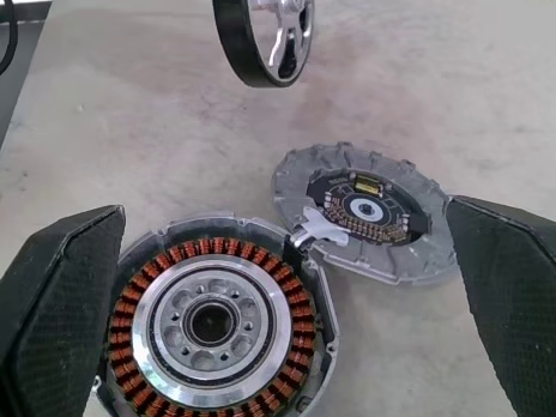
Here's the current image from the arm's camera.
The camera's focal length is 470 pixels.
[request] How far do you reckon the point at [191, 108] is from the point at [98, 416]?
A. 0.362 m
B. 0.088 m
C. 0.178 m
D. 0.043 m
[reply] C. 0.178 m
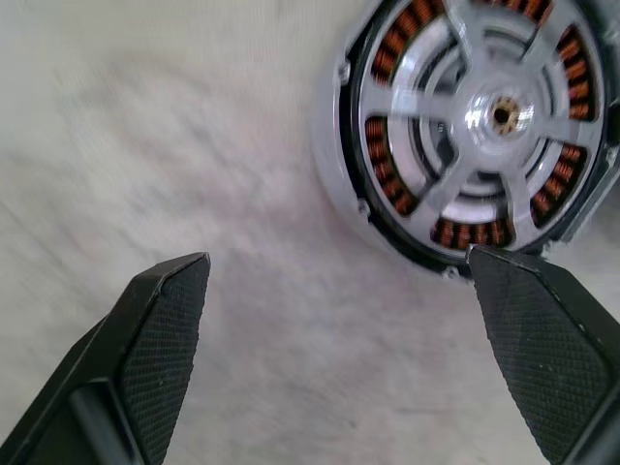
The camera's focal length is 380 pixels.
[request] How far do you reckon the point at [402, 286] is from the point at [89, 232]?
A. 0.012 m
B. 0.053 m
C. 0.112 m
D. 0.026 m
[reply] C. 0.112 m
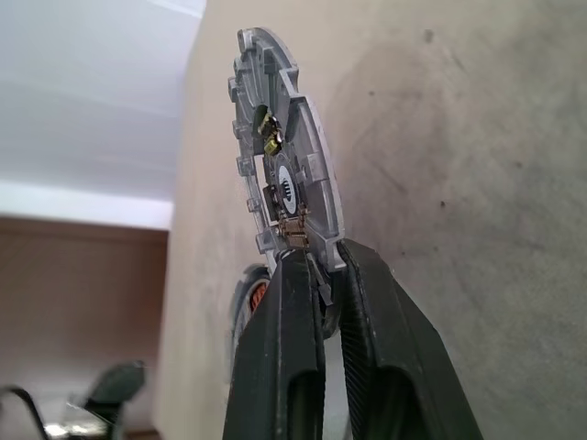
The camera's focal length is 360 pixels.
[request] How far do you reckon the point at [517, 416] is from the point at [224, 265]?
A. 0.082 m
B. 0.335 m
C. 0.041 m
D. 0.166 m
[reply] B. 0.335 m
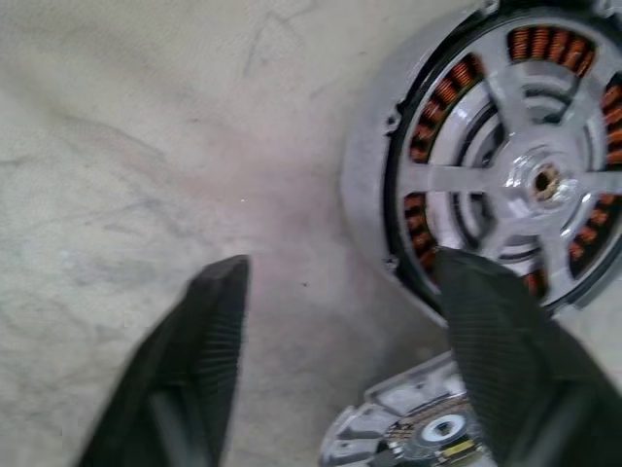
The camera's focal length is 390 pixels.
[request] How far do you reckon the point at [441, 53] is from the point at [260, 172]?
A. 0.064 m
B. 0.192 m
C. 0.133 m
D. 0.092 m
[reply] A. 0.064 m
